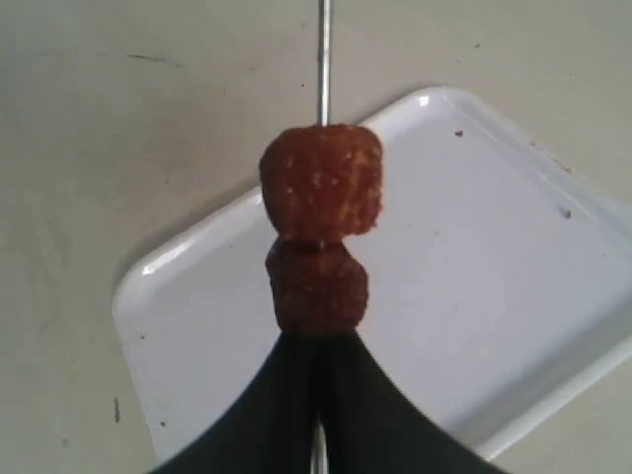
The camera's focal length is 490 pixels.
Please estimate how far pixel (267, 329) lies from pixel (360, 215). I need it in millimetres. Digits only. Answer: 192
What is the depth value of pixel (471, 86)? I need it in millimetres. Digits only. Answer: 332
Distance from pixel (471, 86) to pixel (337, 132)? I need it in millimetres. Digits only. Answer: 269
How far away from the viewer does pixel (555, 54) sit? I need it in millimetres. Digits only. Answer: 329
